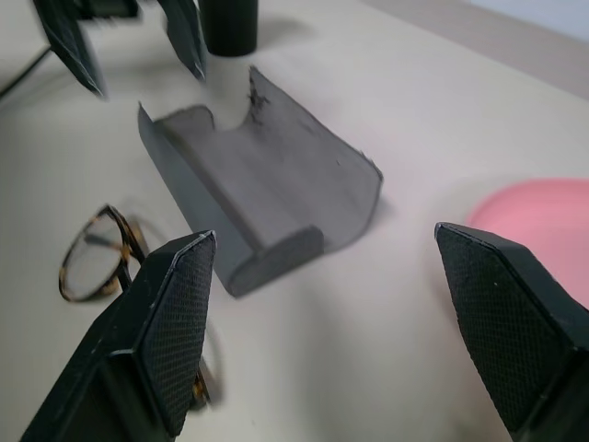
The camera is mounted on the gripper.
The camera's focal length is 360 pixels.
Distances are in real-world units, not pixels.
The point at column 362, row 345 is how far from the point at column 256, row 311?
5.7 cm.
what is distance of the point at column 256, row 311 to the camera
19.2 cm.
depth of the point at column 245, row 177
27.2 cm.
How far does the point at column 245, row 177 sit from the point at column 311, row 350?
14.1 cm.
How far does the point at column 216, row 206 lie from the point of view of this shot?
20.3 cm.
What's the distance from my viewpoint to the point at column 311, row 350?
17.8 cm.
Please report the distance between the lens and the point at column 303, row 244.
20.1 cm.
